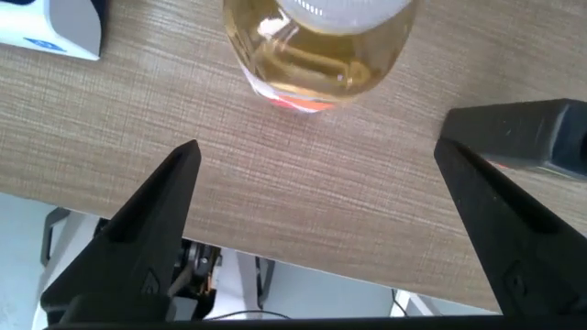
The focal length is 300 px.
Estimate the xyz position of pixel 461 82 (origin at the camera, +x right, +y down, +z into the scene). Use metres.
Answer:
(0.135, -0.065, 0.240)

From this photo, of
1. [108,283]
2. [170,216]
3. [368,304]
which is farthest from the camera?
[368,304]

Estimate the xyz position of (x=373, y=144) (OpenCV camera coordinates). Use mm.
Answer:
(64, -15, 241)

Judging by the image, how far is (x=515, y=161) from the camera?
17.0cm

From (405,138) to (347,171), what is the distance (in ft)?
0.178

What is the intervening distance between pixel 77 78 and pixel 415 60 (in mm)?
258

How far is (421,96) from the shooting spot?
0.239 meters

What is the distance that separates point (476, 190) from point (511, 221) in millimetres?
18

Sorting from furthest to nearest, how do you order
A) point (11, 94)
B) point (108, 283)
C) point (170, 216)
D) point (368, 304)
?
point (368, 304), point (11, 94), point (170, 216), point (108, 283)

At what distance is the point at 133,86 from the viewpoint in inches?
8.82

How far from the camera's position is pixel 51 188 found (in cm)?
22.8

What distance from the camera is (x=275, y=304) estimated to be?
107.8cm

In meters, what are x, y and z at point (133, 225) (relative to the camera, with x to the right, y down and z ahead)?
(-0.043, 0.017, 0.080)

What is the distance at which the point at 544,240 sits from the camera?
2.82 inches

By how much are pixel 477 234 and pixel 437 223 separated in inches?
6.68

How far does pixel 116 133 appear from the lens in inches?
8.93

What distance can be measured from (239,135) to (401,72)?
0.446 feet

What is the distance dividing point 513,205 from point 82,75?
0.884 ft

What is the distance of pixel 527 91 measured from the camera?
24.4 centimetres

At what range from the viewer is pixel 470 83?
0.241 meters

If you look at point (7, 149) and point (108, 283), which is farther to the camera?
point (7, 149)
